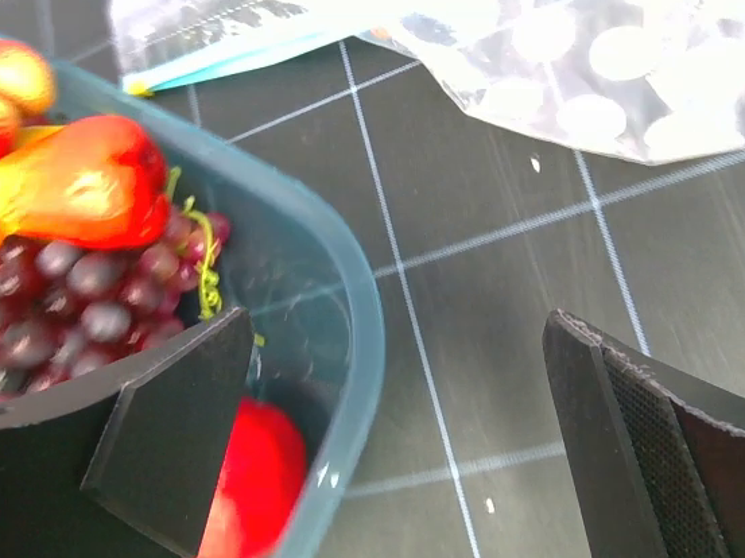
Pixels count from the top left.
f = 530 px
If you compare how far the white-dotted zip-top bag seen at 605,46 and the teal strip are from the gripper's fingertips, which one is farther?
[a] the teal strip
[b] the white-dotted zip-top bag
a

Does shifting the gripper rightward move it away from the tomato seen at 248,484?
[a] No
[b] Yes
b

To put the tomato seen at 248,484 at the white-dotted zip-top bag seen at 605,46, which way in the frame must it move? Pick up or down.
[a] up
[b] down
a

